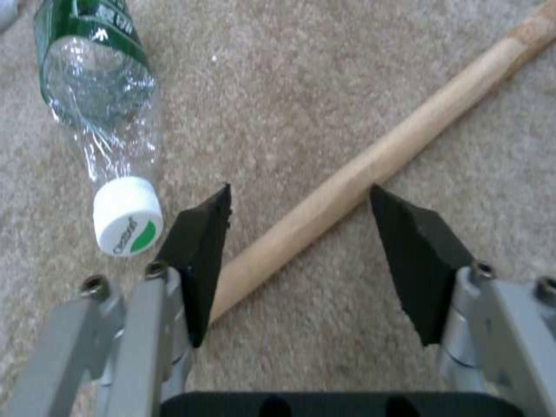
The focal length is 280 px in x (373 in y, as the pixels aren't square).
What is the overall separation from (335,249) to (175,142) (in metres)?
0.12

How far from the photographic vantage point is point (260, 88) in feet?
0.62

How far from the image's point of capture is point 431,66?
0.508 ft

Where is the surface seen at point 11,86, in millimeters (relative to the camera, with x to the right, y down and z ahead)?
(-270, -92, 281)

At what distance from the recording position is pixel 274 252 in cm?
13.3

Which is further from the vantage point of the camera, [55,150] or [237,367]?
[55,150]

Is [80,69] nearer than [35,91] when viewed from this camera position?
Yes

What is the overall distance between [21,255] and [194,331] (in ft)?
0.61

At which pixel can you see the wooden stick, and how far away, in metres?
[370,165], 0.136 metres

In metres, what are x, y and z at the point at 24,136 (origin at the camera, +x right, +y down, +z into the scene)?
(-0.224, -0.047, 0.244)

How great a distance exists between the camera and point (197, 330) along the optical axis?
8.5cm

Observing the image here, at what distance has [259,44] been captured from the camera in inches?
8.03

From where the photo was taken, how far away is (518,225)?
11.6 centimetres

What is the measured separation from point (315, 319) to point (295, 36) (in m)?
0.15

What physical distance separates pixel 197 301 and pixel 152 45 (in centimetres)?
21.8

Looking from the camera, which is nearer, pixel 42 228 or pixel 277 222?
pixel 277 222

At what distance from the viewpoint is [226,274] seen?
13.4 centimetres

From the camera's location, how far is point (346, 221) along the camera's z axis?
0.14 metres
